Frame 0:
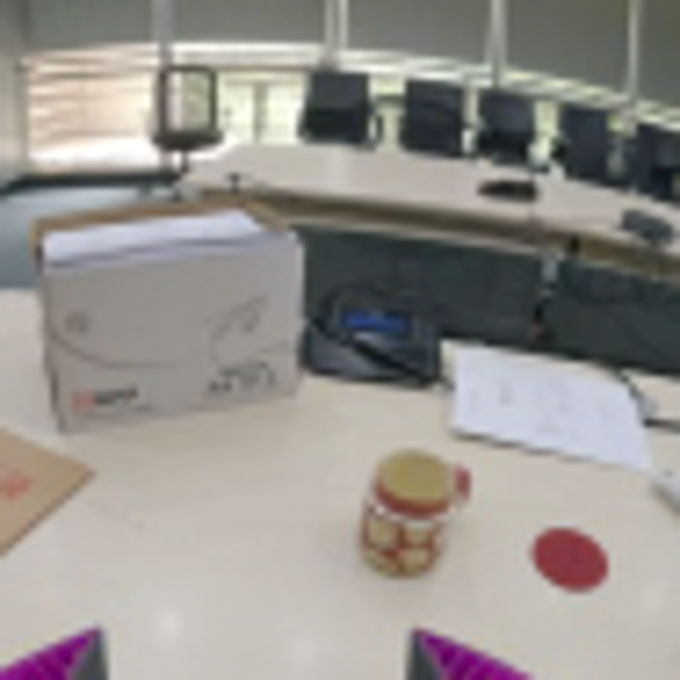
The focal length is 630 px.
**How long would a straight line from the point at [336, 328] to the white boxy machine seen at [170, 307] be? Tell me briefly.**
Somewhere around 304 millimetres.

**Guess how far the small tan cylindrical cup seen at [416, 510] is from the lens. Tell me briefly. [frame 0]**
547 millimetres, roughly.

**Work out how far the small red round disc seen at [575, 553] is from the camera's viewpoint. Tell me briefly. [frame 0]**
Roughly 626 millimetres.

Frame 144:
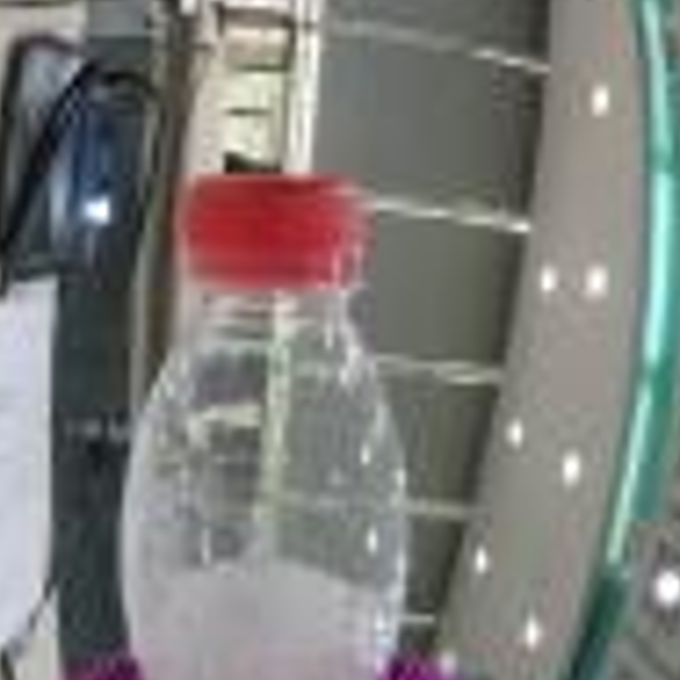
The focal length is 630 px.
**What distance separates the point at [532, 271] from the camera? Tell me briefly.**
Maybe 5061 millimetres.

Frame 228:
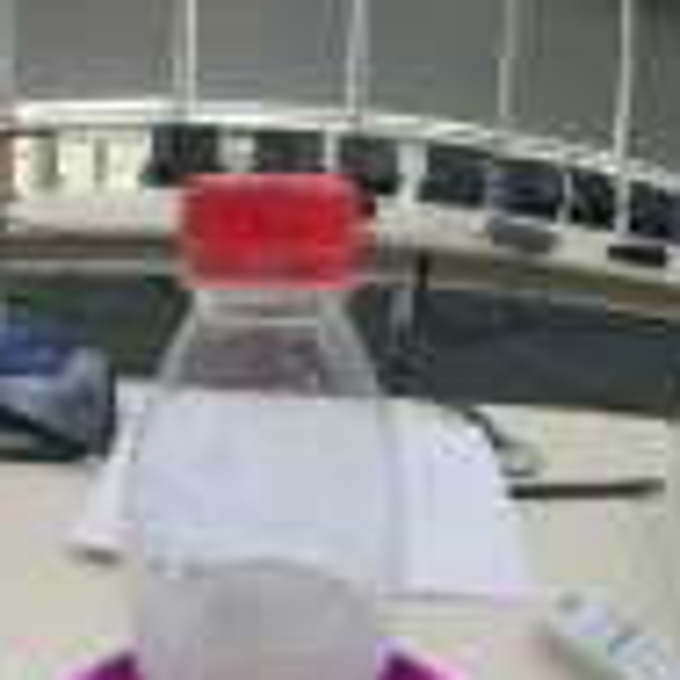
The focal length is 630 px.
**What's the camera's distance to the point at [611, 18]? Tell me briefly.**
Roughly 5133 millimetres.

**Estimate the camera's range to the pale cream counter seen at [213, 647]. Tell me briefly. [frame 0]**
I'd estimate 482 millimetres.

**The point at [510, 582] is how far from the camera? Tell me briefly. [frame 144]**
That's 4634 millimetres.

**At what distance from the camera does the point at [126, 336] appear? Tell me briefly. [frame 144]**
Close to 1776 millimetres.

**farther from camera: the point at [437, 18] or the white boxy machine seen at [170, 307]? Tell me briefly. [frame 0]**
That's the point at [437, 18].

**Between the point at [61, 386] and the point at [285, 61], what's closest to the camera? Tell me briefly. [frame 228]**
The nearer one is the point at [61, 386].

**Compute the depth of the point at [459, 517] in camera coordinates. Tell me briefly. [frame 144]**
I'd say 5905 millimetres.

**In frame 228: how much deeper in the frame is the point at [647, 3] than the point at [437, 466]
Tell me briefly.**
Around 4659 millimetres deeper.

